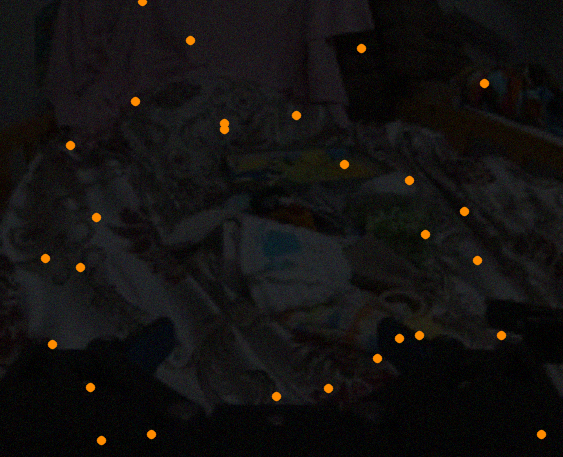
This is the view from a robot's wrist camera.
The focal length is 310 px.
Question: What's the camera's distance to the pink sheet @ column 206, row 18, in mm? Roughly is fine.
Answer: Approximately 975 mm

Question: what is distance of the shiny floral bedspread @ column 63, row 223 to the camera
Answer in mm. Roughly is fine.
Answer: Approximately 299 mm

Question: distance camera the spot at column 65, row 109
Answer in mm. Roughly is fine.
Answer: Approximately 737 mm

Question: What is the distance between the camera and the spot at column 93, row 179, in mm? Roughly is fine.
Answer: Approximately 423 mm

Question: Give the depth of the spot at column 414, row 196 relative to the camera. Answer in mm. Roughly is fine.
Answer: Approximately 463 mm

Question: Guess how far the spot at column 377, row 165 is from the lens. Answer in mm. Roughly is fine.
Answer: Approximately 718 mm

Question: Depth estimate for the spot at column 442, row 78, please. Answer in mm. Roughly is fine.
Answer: Approximately 858 mm

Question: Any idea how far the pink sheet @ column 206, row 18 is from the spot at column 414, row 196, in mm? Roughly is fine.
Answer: Approximately 1035 mm

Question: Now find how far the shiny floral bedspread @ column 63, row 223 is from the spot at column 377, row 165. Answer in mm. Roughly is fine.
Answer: Approximately 653 mm

